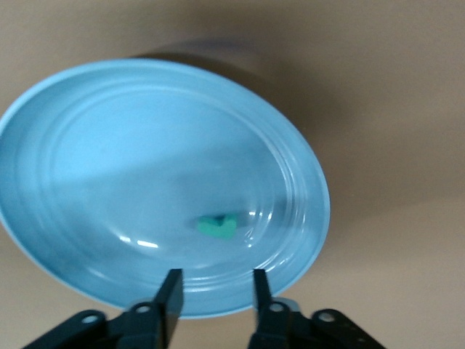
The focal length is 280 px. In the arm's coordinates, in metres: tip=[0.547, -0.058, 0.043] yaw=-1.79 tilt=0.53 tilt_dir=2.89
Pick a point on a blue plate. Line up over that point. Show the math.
Blue plate: pixel (144, 167)
Where the gripper would land: (220, 236)
Offset right in the picture ≈ -0.044 m
Offset up in the picture ≈ 0.055 m
Picture right, in the arm's axes = (cos(yaw), sin(yaw)) = (cos(-1.79), sin(-1.79)) = (-0.217, -0.976)
Picture up, in the arm's axes = (-sin(yaw), cos(yaw)) = (0.976, -0.217)
Move = offset right × picture right + offset up × picture up = -0.044 × (-0.217, -0.976) + 0.055 × (0.976, -0.217) = (0.063, 0.031) m
Goal = tip + move = (0.547, -0.058) + (0.063, 0.031) = (0.610, -0.027) m
Distance to move = √(0.063² + 0.031²) = 0.070 m
Lined up before the move (within 0.02 m)? 0.070 ≥ 0.02, so no
